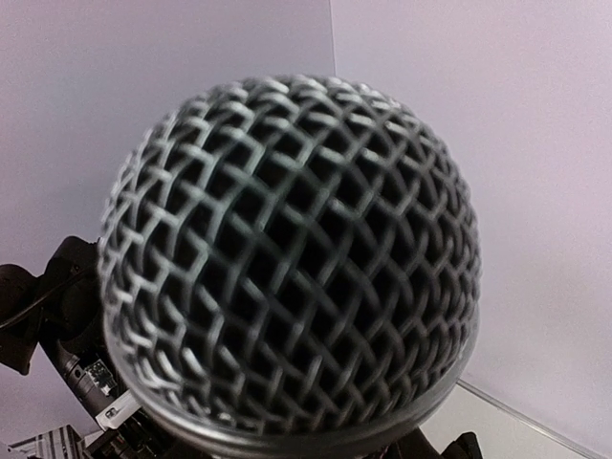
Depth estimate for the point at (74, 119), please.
Depth: 0.385m.
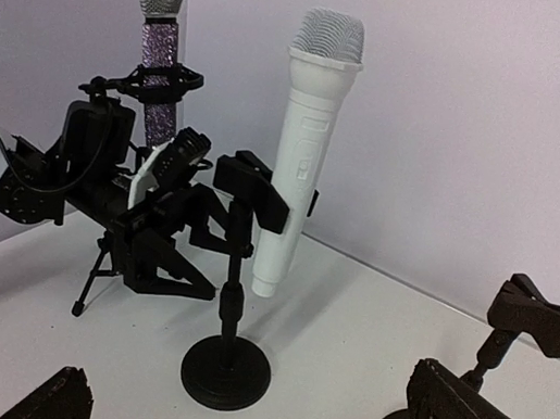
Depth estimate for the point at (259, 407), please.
Depth: 0.395m.
